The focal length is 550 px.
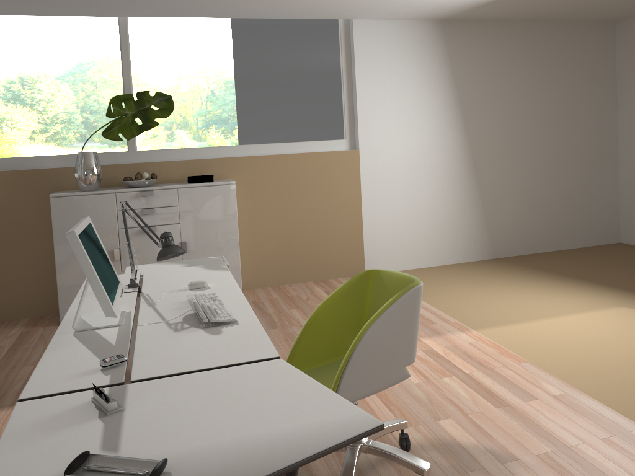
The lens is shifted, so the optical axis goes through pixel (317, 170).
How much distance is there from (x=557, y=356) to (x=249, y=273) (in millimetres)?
2906

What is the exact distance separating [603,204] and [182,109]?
4961 millimetres

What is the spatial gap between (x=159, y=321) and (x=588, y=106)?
576 centimetres

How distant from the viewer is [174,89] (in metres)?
5.18

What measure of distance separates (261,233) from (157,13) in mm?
2260

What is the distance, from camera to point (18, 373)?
3.58m

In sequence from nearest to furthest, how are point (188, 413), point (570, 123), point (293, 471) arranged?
point (188, 413), point (293, 471), point (570, 123)

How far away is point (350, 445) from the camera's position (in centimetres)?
224

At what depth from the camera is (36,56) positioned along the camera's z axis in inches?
191

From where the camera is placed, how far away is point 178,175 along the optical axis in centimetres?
511

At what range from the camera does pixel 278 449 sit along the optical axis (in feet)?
4.23

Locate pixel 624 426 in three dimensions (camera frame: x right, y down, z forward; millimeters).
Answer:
(1441, 1202, 2565)

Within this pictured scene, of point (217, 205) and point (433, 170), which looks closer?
point (217, 205)

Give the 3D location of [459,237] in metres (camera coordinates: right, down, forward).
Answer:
(1.55, 0.73, 5.97)

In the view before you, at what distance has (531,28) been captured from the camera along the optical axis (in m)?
6.13

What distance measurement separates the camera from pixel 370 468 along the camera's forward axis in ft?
7.69

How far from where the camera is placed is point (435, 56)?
19.0 ft

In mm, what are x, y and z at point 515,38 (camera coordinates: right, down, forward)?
(2205, -1475, 6075)

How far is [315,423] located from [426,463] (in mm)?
1007

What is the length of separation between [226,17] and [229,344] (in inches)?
150

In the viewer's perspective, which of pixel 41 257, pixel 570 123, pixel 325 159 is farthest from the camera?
pixel 570 123

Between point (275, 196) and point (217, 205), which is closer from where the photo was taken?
point (217, 205)
